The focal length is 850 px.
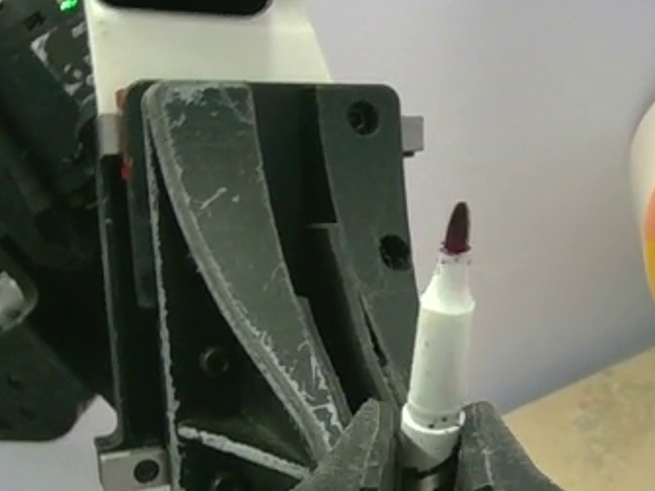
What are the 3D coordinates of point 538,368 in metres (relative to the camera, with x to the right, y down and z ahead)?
(0.220, 0.127, 0.853)

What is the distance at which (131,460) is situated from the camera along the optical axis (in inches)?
7.96

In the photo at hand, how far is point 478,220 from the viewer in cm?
78.9

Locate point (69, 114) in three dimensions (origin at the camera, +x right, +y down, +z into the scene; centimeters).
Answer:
(-7.2, -3.7, 25.6)

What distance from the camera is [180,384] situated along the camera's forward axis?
193mm

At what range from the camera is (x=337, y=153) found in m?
0.193

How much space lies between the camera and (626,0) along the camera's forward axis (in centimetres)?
74.2

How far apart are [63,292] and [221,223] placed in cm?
13.1

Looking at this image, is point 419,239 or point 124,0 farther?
point 419,239

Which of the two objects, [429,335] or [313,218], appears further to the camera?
[313,218]

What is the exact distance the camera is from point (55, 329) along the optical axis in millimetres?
290

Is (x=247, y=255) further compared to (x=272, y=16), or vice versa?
(x=272, y=16)

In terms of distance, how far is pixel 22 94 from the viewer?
0.833 feet

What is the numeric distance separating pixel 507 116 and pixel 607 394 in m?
0.278

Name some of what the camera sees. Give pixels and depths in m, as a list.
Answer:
- pen (444, 327): 0.120 m

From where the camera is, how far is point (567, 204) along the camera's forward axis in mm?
799

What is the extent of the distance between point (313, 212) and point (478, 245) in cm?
62.0

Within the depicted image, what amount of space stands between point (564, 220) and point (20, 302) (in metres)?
0.604
